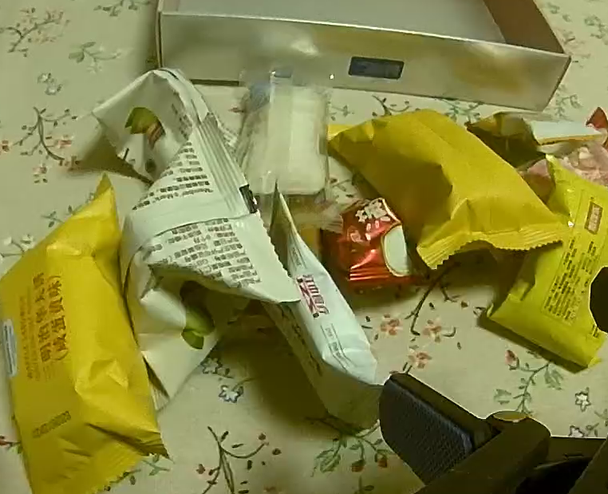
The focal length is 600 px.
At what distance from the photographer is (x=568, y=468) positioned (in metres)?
0.09

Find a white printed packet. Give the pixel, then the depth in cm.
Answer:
(187,239), 18.5 cm

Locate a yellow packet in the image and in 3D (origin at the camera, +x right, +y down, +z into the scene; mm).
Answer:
[79, 374], at (-69, 41, 174)

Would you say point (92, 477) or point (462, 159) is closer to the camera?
point (92, 477)

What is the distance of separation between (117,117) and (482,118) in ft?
0.71

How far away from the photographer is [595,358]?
25.7cm

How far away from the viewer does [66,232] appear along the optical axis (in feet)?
0.68

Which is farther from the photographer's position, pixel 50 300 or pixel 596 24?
pixel 596 24

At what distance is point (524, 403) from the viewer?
0.24m

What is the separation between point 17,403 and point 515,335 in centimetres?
21.1

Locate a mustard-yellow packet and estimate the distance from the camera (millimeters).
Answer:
(450,187), 233 millimeters

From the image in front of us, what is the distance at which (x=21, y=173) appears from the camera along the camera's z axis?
28.2 cm

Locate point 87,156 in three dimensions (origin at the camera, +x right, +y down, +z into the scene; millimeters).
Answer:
(-112, -47, 293)

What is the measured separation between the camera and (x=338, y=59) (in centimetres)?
32.3

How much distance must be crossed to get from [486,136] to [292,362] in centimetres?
18.2

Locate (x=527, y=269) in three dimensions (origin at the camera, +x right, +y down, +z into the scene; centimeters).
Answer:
(9.8, 1.0, 24.9)

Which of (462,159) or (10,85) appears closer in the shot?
(462,159)

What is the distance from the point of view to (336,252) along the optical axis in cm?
24.0

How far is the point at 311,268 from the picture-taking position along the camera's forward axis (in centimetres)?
19.1

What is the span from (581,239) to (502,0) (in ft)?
0.80
